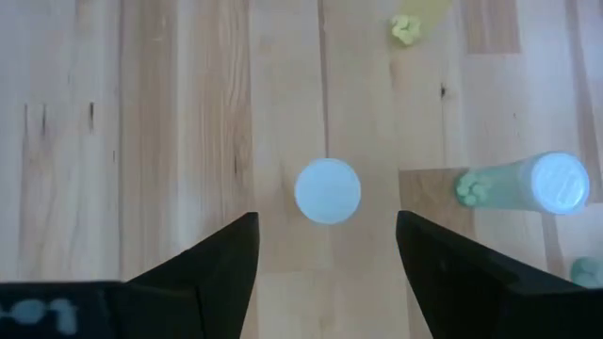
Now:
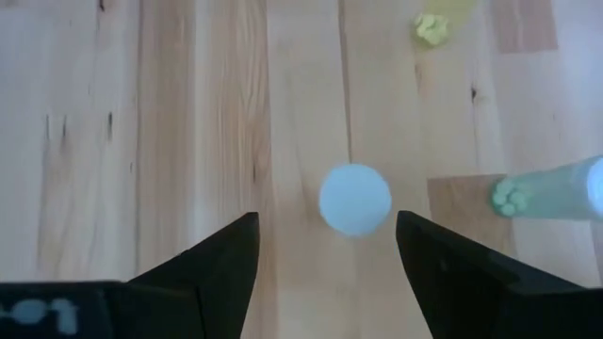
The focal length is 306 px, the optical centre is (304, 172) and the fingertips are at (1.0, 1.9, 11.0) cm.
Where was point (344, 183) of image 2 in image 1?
[319, 177]
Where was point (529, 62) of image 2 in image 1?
[495, 63]
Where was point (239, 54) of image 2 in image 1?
[222, 49]
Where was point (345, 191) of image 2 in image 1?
[320, 185]
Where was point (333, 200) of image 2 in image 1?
[309, 193]
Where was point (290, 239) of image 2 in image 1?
[269, 228]
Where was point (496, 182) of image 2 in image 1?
[459, 175]
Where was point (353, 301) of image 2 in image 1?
[329, 286]
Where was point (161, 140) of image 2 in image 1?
[144, 132]
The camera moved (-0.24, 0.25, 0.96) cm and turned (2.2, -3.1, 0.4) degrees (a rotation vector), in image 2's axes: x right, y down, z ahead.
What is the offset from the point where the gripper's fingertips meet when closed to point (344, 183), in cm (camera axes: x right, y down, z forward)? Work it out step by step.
In image 1: (319, 177)
Lens distortion: small
With the camera's turn undone = (319, 177) rotated by (-2.2, 3.1, -0.4) degrees = (336, 189)
Disparity in x = 336 - 344 = -8 px, too small to triangulate
Depth: about 12.7 cm
Right of the camera = (x - centre x) * depth / focal length = (344 - 304) * 12.7 / 306 = 1.7 cm
Down from the camera = (y - centre y) * depth / focal length = (183 - 172) * 12.7 / 306 = 0.5 cm
From the fingertips = (right, down, depth) - fingertips = (1.7, 0.5, 12.7) - (1.0, 1.9, 11.0) = (0.7, -1.4, 1.7) cm
Between the fingers? no
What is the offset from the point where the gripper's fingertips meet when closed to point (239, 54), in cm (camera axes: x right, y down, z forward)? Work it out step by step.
In image 1: (222, 49)
Lens distortion: small
With the camera's turn undone = (222, 49) rotated by (-2.2, 3.1, -0.4) degrees = (240, 64)
Disparity in y = 64 - 54 = 10 px
Pixels from centre = 64 - 172 = -108 px
Depth = (focal length * move down - pixels from centre * move ahead) / disparity = (306 * 0.25 - (-108) * 0.96) / 10 = (76.5 - (-103.68)) / 10 = 180.18 / 10 = 18.0 cm
Right of the camera = (x - centre x) * depth / focal length = (239 - 304) * 18.0 / 306 = -3.8 cm
Down from the camera = (y - centre y) * depth / focal length = (54 - 172) * 18.0 / 306 = -6.9 cm
From the fingertips = (right, down, depth) - fingertips = (-3.8, -6.9, 18.0) - (1.0, 1.9, 11.0) = (-4.8, -8.8, 7.0) cm
Between the fingers? no
